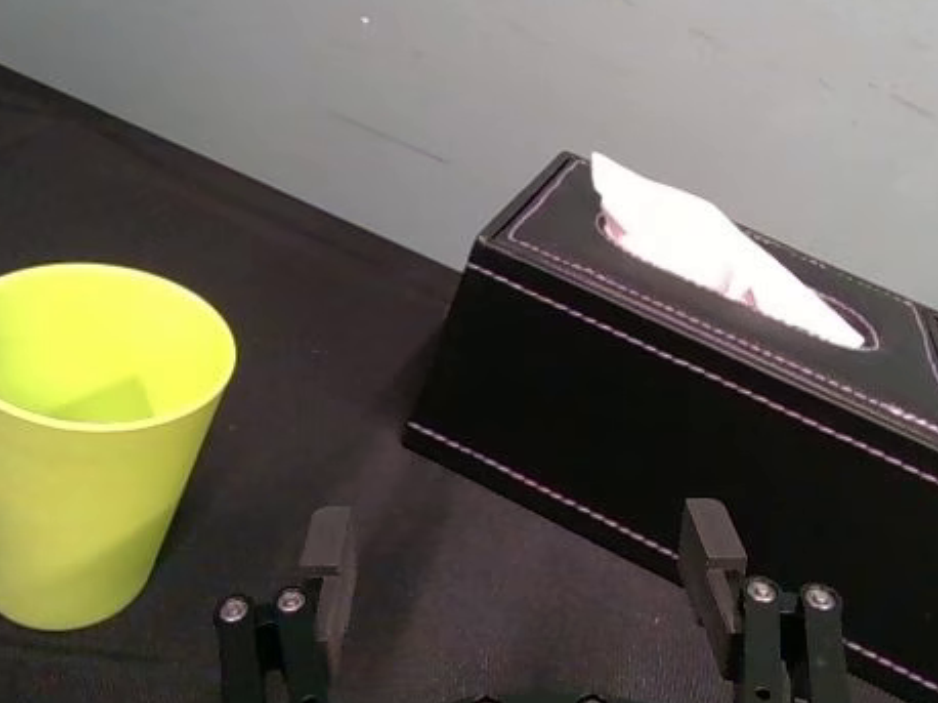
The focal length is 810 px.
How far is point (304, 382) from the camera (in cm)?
33.0
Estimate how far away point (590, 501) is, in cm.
29.6
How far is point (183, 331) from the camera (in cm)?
21.7
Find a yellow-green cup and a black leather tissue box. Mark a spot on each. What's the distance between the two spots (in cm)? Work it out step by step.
Yellow-green cup: pixel (87, 369), depth ≈ 22.4 cm
Black leather tissue box: pixel (924, 472), depth ≈ 24.7 cm
Difference across the image ≈ 25.0 cm
Depth difference = 24.7 − 22.4 = 2.3 cm
Distance = √(difference across the image² + depth difference²) = √(25.0² + 2.3²) = 25.1 cm
